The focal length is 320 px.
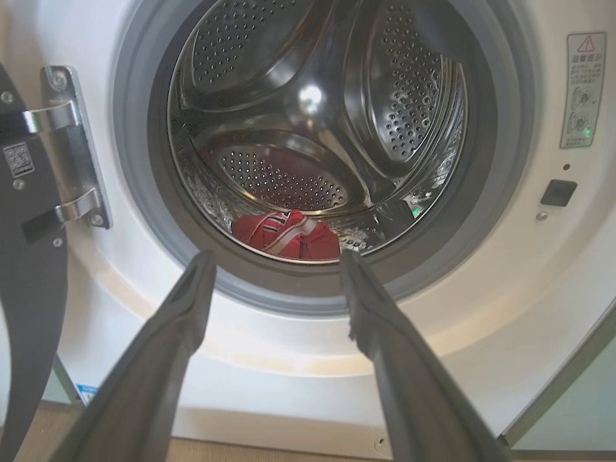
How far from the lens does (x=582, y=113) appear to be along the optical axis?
0.23m

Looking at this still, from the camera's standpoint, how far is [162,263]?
1.049 feet

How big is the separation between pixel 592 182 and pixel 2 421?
1.625 ft

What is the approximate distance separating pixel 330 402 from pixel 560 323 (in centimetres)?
27.4

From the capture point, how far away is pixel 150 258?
1.038 feet

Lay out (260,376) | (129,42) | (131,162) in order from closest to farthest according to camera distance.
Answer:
(129,42)
(131,162)
(260,376)

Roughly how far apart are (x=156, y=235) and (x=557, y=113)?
349 mm

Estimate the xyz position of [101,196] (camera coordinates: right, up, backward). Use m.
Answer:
(-0.189, 0.032, -0.276)

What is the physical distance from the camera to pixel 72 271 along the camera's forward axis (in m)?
0.31

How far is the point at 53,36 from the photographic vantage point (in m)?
0.21

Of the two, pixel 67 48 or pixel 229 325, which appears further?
pixel 229 325

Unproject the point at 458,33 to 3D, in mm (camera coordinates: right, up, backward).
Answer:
(104, 137, -220)

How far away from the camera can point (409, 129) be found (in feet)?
1.93

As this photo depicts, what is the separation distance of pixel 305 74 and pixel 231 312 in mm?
435

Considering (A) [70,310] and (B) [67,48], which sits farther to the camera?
(A) [70,310]

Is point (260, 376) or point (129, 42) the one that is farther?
point (260, 376)

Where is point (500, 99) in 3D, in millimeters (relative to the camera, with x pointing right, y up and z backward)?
(137, 94, -229)

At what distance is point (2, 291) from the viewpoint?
0.647 ft

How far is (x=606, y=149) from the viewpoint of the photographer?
24.5cm

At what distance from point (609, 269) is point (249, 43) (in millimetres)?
554

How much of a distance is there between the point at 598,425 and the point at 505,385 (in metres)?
0.21

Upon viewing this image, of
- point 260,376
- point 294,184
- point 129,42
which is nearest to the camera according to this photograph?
point 129,42

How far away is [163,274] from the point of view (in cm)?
32.7
